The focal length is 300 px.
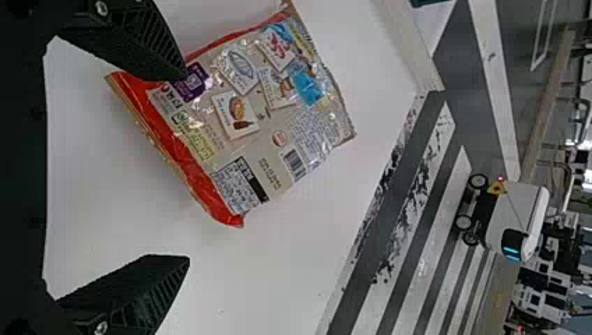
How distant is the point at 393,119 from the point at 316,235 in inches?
10.47

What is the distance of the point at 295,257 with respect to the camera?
43.8 centimetres

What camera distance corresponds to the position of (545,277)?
703.7cm

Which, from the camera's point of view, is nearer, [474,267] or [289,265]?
[289,265]

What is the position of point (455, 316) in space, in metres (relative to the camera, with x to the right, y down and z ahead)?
(2.132, 2.065, 4.134)

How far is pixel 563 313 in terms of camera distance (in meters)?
7.016

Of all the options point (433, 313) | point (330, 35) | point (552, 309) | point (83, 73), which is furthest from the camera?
point (552, 309)

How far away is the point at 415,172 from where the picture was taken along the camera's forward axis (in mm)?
2423

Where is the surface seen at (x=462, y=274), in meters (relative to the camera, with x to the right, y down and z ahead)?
(2.152, 1.438, 3.998)

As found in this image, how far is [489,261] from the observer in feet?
16.540

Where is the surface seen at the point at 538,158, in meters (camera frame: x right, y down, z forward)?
(4.643, -0.152, 5.874)

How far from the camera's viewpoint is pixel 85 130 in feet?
0.782

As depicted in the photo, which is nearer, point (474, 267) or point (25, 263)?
point (25, 263)

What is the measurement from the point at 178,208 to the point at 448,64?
9.069ft

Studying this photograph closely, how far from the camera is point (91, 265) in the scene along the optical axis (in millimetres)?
256

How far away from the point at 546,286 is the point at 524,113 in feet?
15.649

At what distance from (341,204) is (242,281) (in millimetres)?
203

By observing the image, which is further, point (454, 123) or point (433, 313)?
point (433, 313)

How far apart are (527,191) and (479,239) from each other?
0.680 metres

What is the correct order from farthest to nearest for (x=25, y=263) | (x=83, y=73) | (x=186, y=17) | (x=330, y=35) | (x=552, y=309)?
(x=552, y=309) > (x=330, y=35) > (x=186, y=17) > (x=83, y=73) > (x=25, y=263)

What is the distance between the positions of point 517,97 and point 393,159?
3.560 metres

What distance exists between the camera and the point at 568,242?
708.7 centimetres

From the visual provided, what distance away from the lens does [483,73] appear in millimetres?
3205
